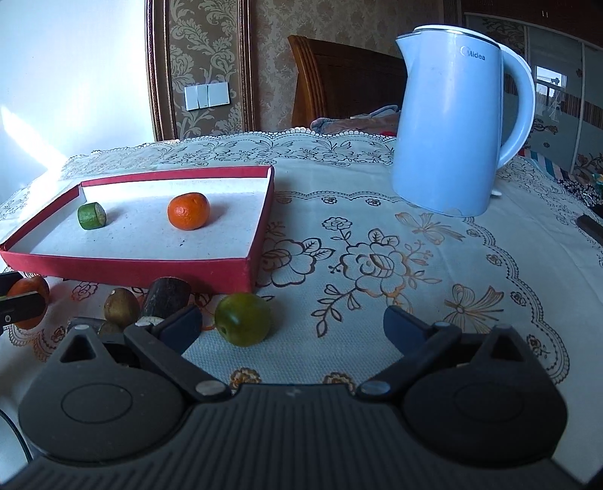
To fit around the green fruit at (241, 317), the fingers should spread 35 mm.
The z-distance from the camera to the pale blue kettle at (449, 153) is 289 mm.
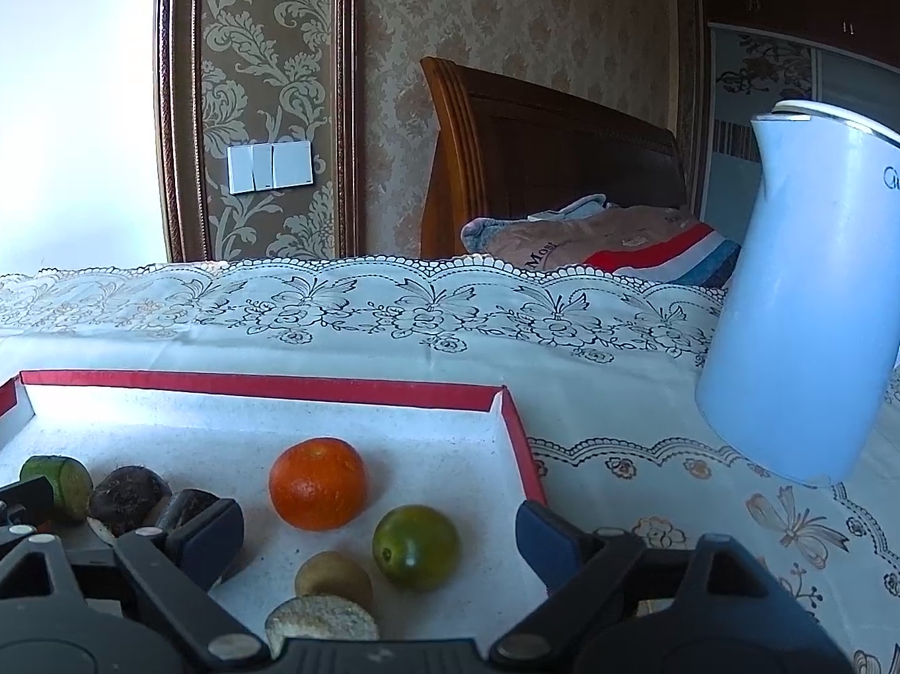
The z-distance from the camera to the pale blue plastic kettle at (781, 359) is 231 mm.
